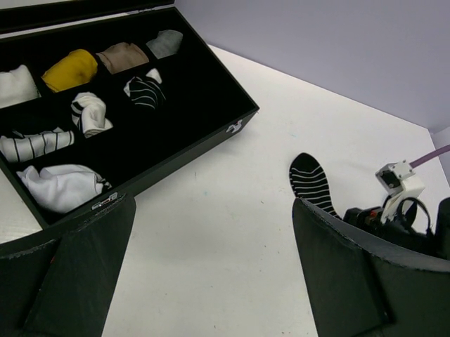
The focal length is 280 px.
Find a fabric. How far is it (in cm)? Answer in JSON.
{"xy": [75, 70], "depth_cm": 38.9}
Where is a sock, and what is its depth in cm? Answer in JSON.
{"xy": [310, 186], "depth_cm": 53.8}
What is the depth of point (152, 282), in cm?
36.3
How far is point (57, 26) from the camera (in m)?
0.375
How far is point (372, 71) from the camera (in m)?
0.646
